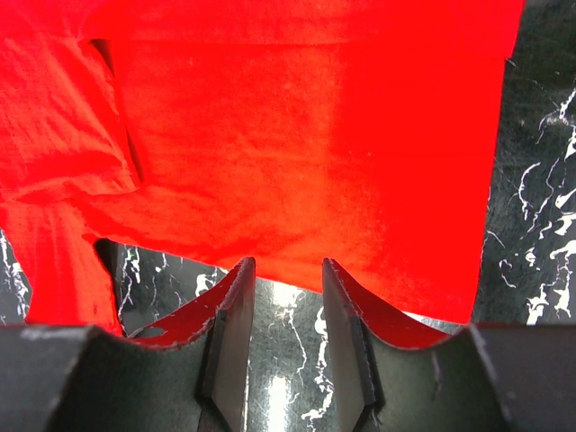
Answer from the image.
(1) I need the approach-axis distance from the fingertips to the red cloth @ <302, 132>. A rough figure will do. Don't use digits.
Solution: Sixteen centimetres
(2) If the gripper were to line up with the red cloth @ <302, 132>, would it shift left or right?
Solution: Right
